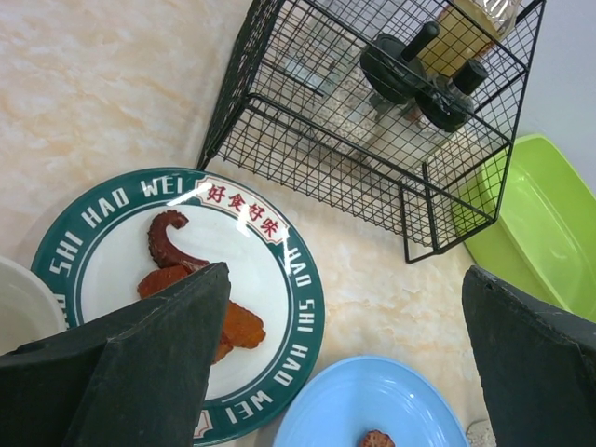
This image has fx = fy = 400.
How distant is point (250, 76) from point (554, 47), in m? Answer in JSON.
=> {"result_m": 0.528}
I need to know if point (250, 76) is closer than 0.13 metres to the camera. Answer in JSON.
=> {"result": false}
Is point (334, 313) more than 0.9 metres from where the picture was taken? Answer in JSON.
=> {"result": false}
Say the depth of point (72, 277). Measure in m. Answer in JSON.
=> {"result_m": 0.264}
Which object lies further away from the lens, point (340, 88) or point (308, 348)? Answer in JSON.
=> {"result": "point (340, 88)"}
